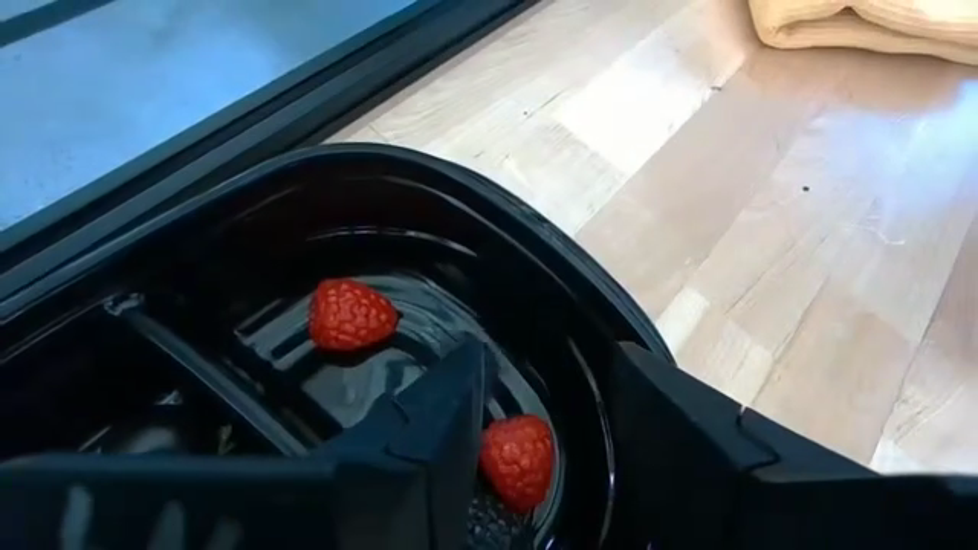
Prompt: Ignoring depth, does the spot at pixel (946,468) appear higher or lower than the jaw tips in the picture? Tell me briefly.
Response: In the picture, the spot at pixel (946,468) appears lower than the jaw tips.

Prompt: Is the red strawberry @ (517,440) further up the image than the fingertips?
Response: No.

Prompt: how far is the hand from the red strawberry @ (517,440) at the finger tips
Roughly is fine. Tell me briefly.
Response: My estimate: 2 inches.

